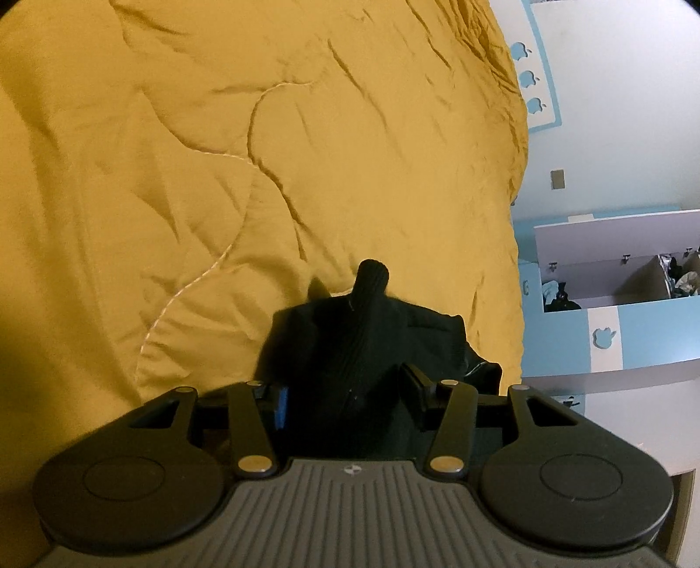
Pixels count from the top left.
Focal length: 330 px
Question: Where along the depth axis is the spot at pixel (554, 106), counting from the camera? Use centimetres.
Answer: 140.5 centimetres

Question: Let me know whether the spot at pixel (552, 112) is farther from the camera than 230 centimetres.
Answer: No

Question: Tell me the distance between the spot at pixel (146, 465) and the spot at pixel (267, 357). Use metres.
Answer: 0.087 metres

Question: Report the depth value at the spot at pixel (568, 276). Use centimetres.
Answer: 194.7 centimetres

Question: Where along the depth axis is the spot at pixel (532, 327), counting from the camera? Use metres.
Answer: 1.761 metres

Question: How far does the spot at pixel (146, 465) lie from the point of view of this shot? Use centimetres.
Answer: 5.5 centimetres

